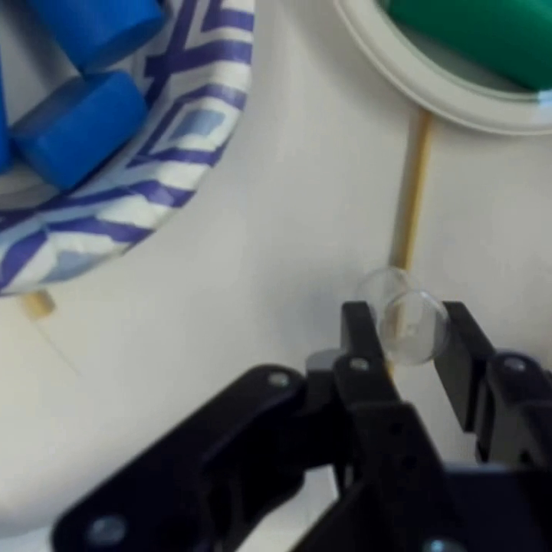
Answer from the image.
In comparison with the white bowl seen at column 471, row 96, is the blue block seen at column 90, row 117 positioned left or right in the photo?
Answer: Left
In terms of width, is the blue block seen at column 90, row 117 smaller than 80 millimetres?
Answer: Yes
